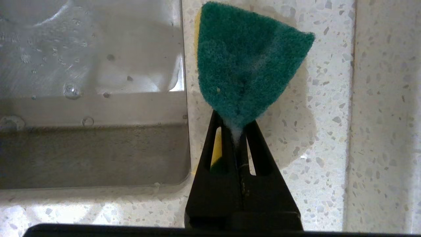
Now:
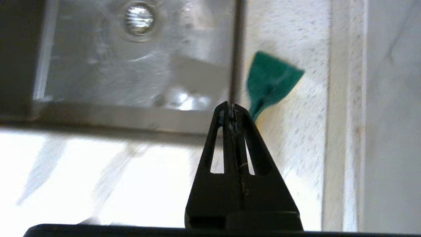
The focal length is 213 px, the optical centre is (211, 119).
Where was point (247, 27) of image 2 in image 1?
out of view
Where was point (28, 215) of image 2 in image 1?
out of view
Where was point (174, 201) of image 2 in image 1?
out of view
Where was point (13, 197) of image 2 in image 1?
out of view
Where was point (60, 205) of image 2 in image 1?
out of view
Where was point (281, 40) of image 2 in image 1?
out of view
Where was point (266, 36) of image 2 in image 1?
out of view
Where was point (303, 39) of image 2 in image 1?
out of view
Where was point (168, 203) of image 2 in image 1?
out of view
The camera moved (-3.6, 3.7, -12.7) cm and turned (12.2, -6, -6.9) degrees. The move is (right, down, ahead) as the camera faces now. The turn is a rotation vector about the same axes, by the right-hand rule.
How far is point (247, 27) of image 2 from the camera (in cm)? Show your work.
In image 1: out of view, so can't triangulate
Estimated depth ≈ 28.1 cm
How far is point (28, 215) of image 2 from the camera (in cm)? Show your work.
In image 1: out of view, so can't triangulate
Estimated depth ≈ 26.5 cm
